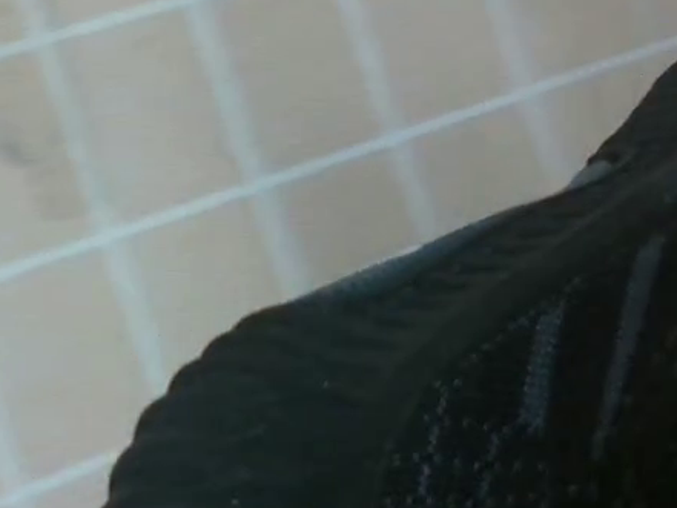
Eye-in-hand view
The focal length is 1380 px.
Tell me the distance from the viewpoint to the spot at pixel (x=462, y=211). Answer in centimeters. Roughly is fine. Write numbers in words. Thirty-six centimetres
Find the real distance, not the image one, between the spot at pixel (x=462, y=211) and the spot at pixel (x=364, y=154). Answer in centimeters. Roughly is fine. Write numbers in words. Three centimetres
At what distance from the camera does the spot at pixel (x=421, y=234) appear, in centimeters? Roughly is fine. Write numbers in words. Thirty-five centimetres
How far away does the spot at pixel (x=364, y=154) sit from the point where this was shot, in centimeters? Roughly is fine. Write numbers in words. Thirty-five centimetres
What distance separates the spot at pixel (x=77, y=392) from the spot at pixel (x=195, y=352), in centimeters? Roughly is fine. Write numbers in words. Three centimetres
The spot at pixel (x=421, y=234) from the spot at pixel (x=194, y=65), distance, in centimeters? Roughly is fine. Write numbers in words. Seven centimetres
